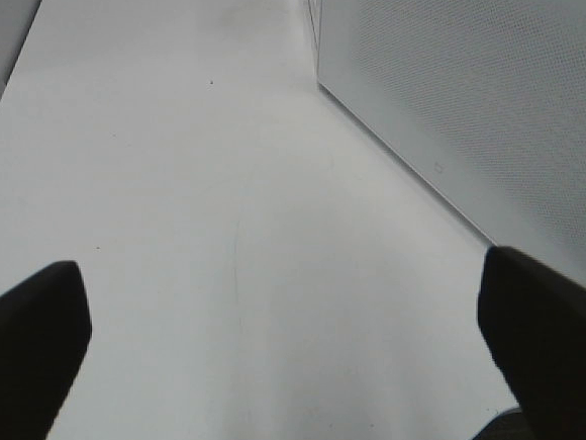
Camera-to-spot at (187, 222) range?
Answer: Roughly 17.1 inches
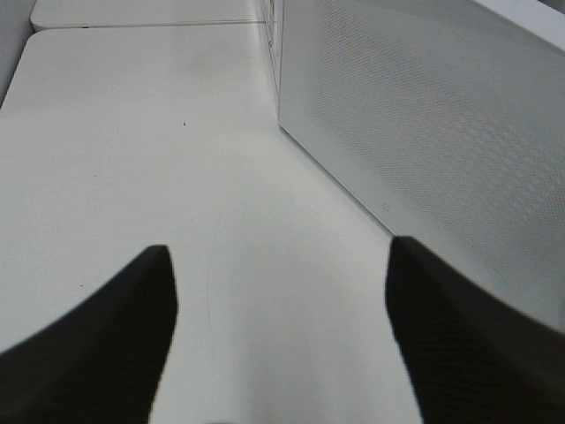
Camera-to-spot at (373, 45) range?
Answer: Roughly 13.8 inches
